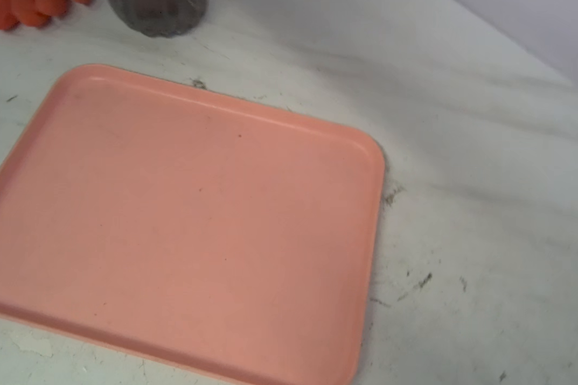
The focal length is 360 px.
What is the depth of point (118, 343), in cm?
25.9
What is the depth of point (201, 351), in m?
0.26
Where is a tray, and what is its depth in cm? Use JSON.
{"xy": [167, 231], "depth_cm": 29.4}
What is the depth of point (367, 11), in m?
0.42
